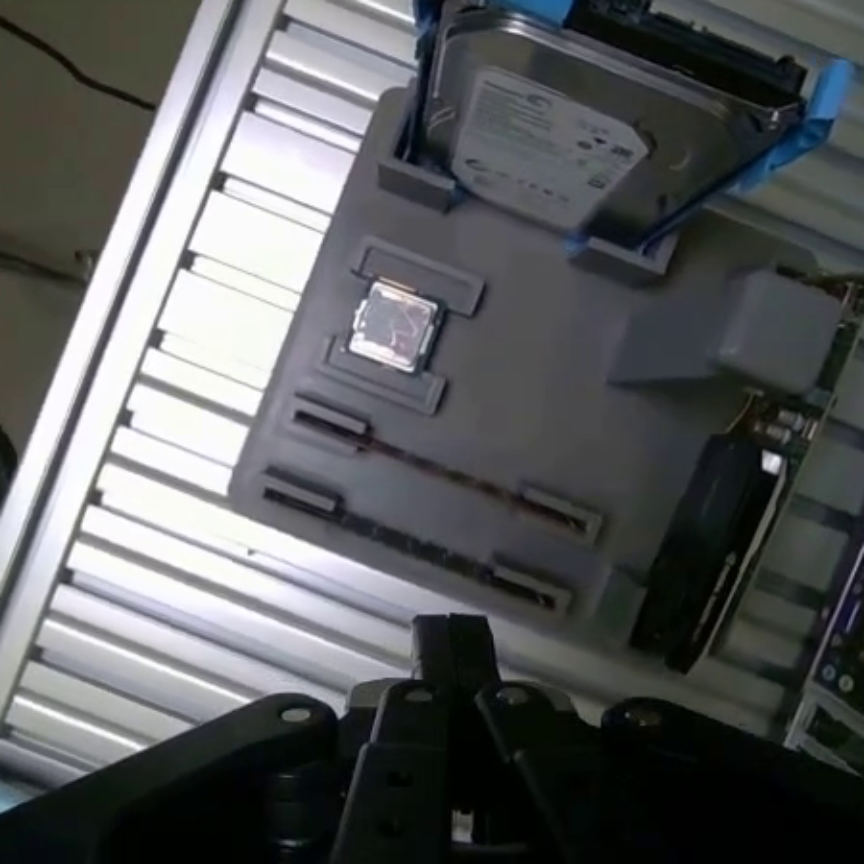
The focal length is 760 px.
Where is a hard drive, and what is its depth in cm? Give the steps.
Location: (598, 125)
Edge pixels: (434, 44), (738, 172)
Span in pixels = √((738 − 434)² + (172 − 44)²) = 330 px
Real span ≈ 10.0 cm
Depth = focal length × real span ÷ span in pixels = 760 × 10.0 ÷ 330 = 23.0 cm
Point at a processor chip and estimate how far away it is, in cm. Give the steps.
Location: (396, 321)
Edge pixels: (355, 313), (433, 339)
Span in pixels = √((433 − 355)² + (339 − 313)²) = 82 px
Real span ≈ 3.6 cm
Depth = focal length × real span ÷ span in pixels = 760 × 3.6 ÷ 82 = 33.4 cm
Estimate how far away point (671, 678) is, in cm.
35.7
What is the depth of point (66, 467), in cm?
35.6
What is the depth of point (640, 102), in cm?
21.2
